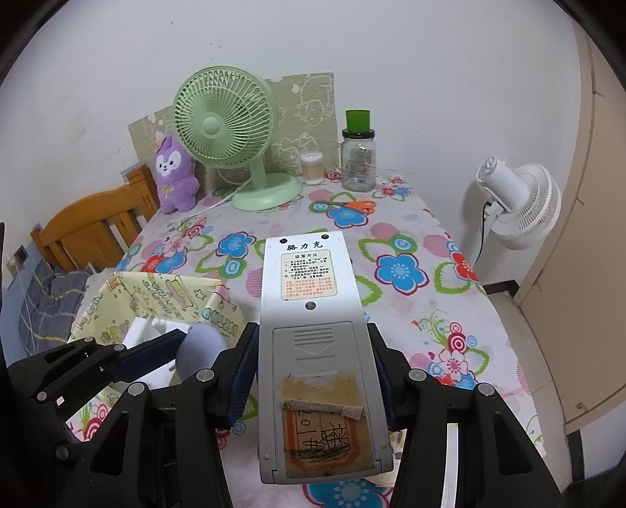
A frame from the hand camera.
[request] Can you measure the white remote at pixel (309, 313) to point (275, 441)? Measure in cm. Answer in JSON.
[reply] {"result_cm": 5.2}
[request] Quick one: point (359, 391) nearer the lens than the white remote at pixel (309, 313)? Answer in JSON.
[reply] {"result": true}
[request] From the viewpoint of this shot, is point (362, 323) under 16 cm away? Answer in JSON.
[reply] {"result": true}
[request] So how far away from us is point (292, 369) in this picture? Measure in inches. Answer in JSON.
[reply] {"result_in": 3.2}
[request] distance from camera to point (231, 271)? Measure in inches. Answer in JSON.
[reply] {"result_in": 14.7}
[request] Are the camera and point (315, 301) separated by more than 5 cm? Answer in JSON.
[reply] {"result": true}
